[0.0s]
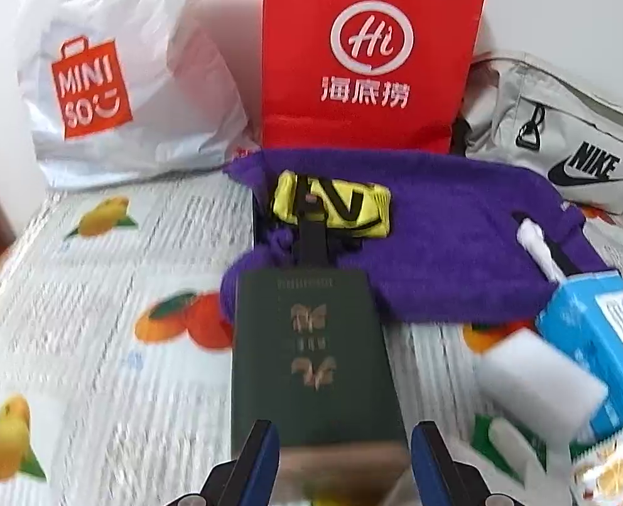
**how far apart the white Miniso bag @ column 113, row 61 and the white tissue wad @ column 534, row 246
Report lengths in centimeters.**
About 42 centimetres

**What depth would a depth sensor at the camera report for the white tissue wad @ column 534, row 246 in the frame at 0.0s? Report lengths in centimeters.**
About 32 centimetres

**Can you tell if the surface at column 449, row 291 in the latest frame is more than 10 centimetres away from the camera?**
Yep

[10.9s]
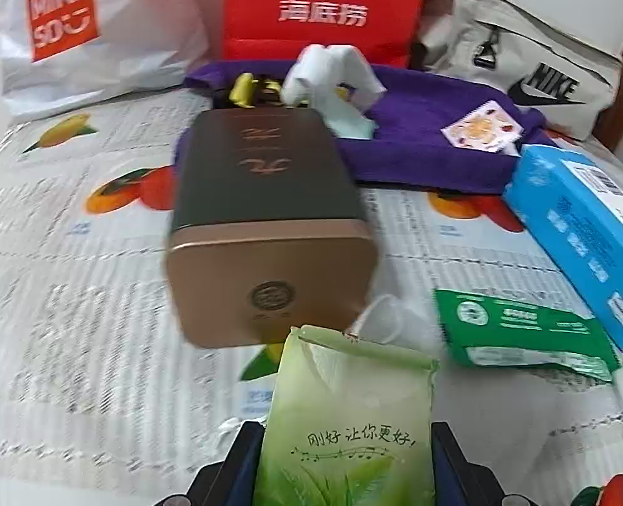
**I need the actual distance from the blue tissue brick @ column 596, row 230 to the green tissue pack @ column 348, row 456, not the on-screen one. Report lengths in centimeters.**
About 22 centimetres

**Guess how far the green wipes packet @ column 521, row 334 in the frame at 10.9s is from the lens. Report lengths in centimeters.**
About 19 centimetres

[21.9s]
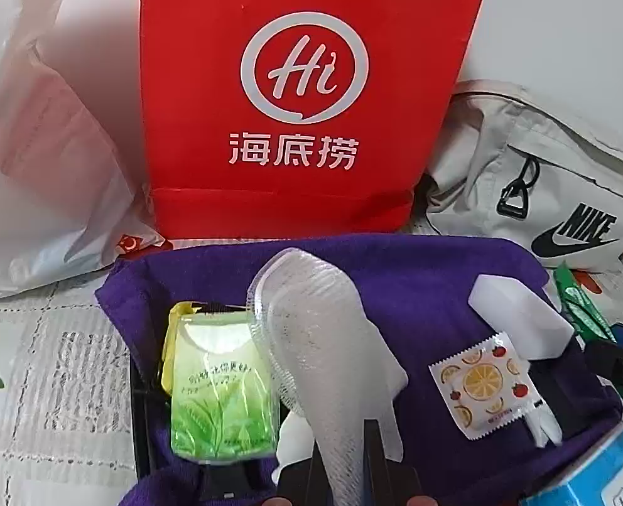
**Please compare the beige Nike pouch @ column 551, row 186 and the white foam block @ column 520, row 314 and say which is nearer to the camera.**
The white foam block

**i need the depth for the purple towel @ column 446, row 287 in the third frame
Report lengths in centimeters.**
About 32 centimetres

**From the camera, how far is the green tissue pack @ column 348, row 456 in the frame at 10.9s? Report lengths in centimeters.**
About 9 centimetres

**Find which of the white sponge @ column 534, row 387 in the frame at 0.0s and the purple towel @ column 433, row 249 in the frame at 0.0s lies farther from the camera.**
The purple towel

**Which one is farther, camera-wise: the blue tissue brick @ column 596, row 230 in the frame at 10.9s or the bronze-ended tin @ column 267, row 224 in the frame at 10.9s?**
The blue tissue brick

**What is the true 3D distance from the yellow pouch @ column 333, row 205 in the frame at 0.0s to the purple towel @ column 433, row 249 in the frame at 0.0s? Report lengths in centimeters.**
About 10 centimetres

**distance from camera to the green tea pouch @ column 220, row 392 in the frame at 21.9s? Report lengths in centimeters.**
About 17 centimetres

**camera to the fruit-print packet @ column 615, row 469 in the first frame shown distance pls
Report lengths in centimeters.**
About 15 centimetres

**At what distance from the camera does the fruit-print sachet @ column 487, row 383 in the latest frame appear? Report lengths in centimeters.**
About 24 centimetres

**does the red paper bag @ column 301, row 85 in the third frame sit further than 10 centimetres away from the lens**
Yep

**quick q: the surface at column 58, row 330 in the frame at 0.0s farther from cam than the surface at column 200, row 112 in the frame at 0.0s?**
Nope

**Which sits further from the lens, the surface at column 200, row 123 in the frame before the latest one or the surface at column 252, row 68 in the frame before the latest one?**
The surface at column 252, row 68 in the frame before the latest one

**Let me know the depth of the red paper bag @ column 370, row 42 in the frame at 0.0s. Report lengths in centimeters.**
About 37 centimetres

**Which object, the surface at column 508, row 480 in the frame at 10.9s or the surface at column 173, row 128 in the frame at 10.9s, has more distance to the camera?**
The surface at column 173, row 128 in the frame at 10.9s

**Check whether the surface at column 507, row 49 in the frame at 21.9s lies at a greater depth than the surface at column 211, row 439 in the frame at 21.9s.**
Yep

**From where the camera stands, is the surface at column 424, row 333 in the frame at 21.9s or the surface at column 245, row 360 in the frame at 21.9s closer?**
The surface at column 245, row 360 in the frame at 21.9s

